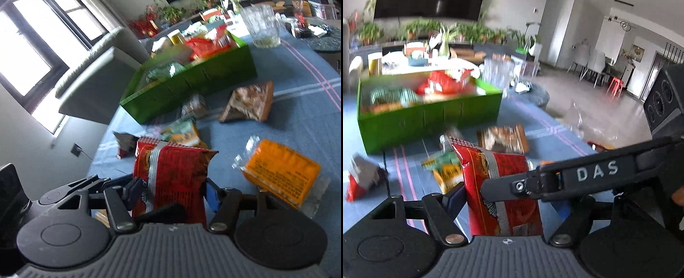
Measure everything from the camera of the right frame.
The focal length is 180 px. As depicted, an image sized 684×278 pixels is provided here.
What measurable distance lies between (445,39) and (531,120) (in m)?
1.077

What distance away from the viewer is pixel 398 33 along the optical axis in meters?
1.681

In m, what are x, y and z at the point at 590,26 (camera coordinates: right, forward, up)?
(2.141, 4.037, 3.116)

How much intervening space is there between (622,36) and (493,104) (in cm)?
565.6

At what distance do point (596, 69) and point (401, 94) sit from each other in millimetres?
4172

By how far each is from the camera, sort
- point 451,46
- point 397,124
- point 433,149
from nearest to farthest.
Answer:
1. point 397,124
2. point 433,149
3. point 451,46

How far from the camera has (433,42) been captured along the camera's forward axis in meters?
1.120

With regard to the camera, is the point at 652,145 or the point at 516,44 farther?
the point at 516,44

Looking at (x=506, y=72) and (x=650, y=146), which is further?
(x=506, y=72)

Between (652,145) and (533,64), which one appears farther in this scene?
(533,64)

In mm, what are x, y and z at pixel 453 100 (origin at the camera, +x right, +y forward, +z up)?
(-96, 280, 63)

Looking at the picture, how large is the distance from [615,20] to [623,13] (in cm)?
59.0

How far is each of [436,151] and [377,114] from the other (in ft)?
0.358

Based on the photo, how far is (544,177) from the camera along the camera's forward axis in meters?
0.083

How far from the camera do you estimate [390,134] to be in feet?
0.750

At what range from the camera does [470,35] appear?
2.260 m

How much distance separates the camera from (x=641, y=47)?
166.73 inches

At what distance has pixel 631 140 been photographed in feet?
6.742

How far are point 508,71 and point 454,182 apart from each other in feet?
1.074

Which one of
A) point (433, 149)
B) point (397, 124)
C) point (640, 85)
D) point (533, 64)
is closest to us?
point (397, 124)

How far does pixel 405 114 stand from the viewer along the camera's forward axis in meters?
0.232

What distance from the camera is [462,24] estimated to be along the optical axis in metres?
2.147

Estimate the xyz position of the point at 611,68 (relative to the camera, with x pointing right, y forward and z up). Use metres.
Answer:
(2.756, 4.319, 1.993)
